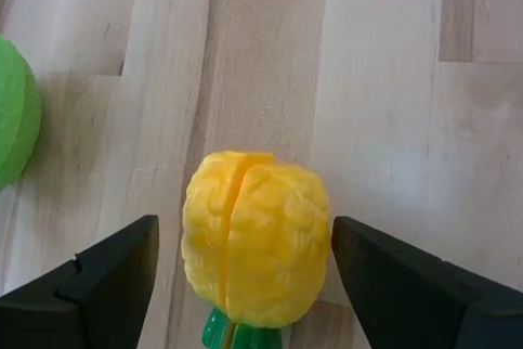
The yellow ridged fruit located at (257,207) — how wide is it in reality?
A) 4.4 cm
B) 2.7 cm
A) 4.4 cm
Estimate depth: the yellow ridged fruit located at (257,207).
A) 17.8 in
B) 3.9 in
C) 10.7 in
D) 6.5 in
B) 3.9 in
